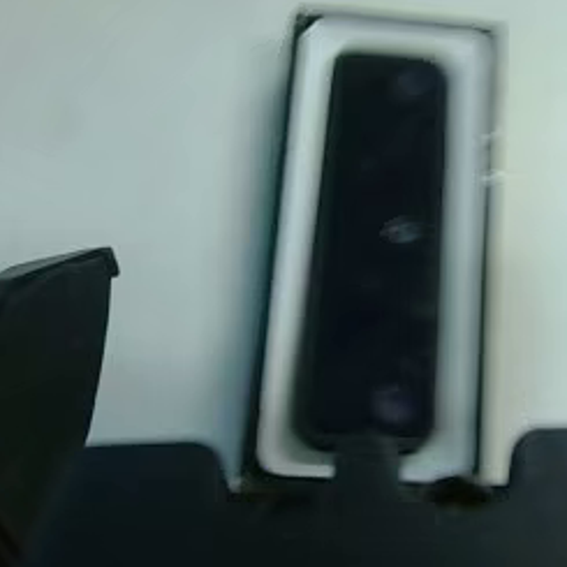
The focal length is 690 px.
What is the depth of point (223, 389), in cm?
15.5
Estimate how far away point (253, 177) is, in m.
0.166
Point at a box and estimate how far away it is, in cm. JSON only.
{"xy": [285, 290], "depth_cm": 14.1}
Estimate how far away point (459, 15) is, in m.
0.180
